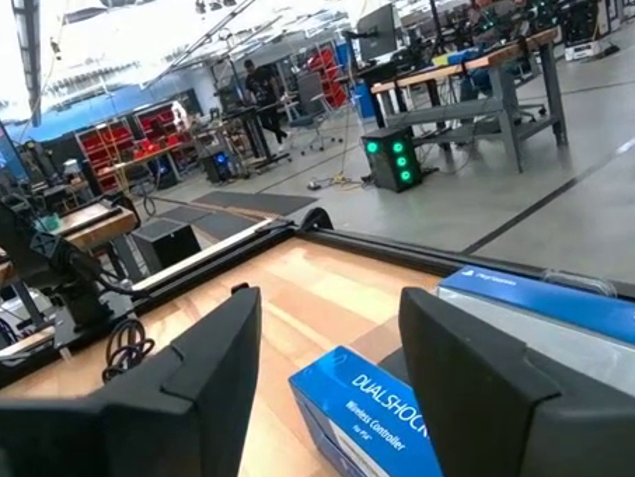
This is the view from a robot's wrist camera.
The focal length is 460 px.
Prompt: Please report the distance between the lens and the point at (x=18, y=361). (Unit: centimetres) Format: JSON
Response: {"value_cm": 68.5}

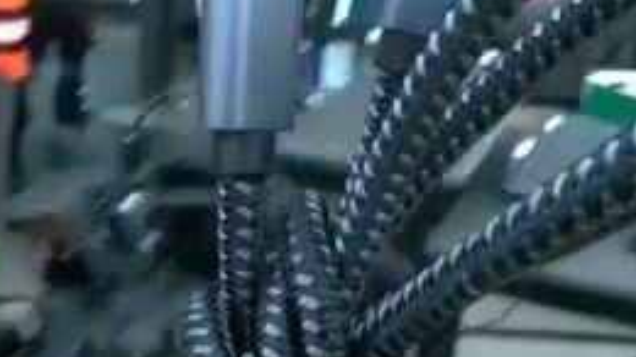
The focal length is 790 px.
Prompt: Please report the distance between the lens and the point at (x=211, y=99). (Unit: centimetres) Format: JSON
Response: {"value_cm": 9.5}

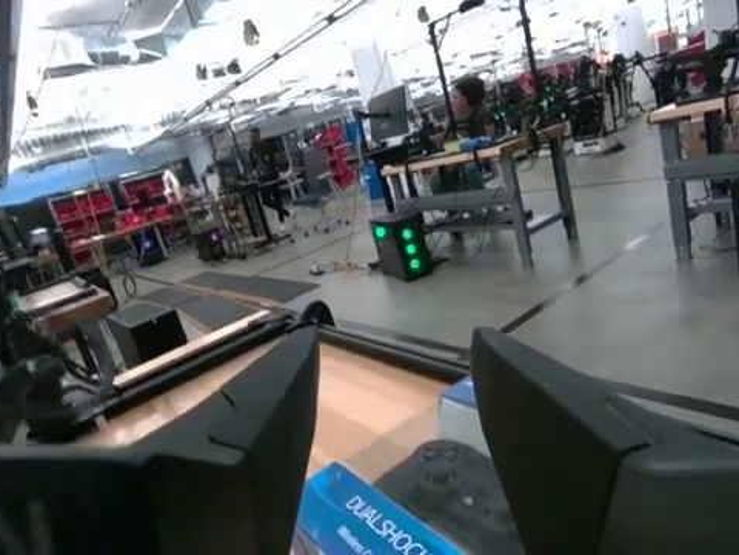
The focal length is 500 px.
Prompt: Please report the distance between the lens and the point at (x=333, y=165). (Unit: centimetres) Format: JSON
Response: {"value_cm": 559.3}

